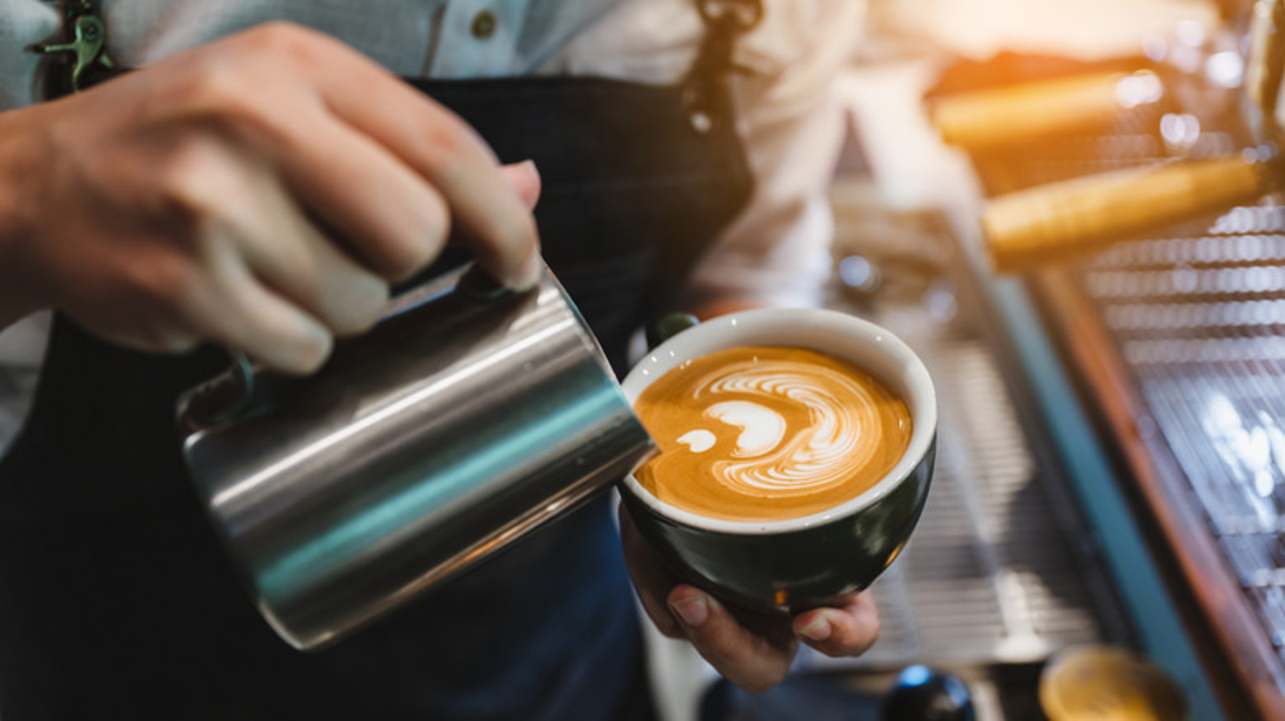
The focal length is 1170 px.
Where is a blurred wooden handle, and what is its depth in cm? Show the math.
Location: (1114, 209)
Endpoints: (985, 239), (1272, 170)
Span in pixels = √((1272 - 985)² + (239 - 170)²) = 295 px
Actual span ≈ 13.3 cm
Distance = focal length · actual span / span in pixels = 1170 · 13.3 / 295 = 52.7 cm
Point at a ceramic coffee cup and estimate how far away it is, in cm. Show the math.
Location: (814, 535)
Endpoints: (745, 604), (854, 318)
Span in pixels = √((854 - 745)² + (604 - 318)²) = 306 px
Actual span ≈ 9.4 cm
Distance = focal length · actual span / span in pixels = 1170 · 9.4 / 306 = 35.9 cm
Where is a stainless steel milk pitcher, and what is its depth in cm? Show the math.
Location: (407, 451)
Endpoints: (219, 534), (605, 362)
Span in pixels = √((605 - 219)² + (534 - 362)²) = 423 px
Actual span ≈ 11.8 cm
Distance = focal length · actual span / span in pixels = 1170 · 11.8 / 423 = 32.6 cm
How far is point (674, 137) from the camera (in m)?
0.561
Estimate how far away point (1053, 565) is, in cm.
63.1
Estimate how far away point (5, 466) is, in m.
0.517
